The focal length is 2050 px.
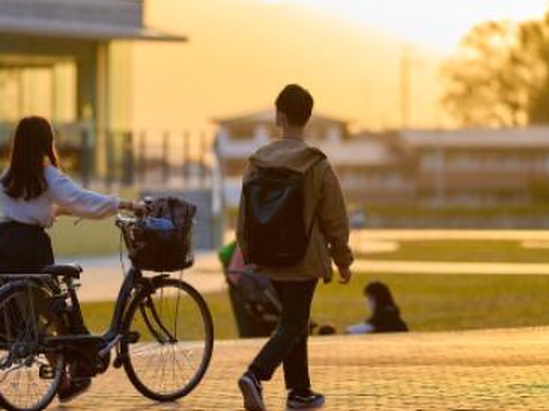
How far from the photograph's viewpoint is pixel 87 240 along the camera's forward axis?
42.8m

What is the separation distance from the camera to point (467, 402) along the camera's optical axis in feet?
39.0

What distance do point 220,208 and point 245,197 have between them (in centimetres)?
4047

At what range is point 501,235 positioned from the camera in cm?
7234

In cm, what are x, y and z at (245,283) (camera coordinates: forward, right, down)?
(2036, -28, 78)

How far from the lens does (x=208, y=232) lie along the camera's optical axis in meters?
50.5

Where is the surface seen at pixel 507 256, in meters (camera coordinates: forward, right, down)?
(52.55, 5.98, 1.31)

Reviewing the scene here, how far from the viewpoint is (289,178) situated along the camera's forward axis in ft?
37.3

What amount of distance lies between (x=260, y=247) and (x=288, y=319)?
1.56 ft

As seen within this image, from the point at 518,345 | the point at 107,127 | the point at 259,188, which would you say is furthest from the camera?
the point at 107,127

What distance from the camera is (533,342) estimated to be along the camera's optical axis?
16.7m

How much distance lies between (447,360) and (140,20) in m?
38.8

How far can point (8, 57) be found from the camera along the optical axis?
51.3 metres

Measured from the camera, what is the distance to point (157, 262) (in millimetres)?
11587

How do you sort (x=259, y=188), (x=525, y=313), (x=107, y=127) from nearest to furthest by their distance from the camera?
1. (x=259, y=188)
2. (x=525, y=313)
3. (x=107, y=127)

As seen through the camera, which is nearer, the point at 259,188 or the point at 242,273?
the point at 259,188

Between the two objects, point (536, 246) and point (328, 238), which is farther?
point (536, 246)

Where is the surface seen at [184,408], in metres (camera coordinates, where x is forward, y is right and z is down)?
(11.83, -0.52, 1.17)

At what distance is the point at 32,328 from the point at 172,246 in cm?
92

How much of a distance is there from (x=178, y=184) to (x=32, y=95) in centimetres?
445

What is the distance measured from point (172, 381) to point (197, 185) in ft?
131

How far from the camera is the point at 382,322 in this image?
1985 centimetres

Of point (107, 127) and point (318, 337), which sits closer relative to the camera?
point (318, 337)
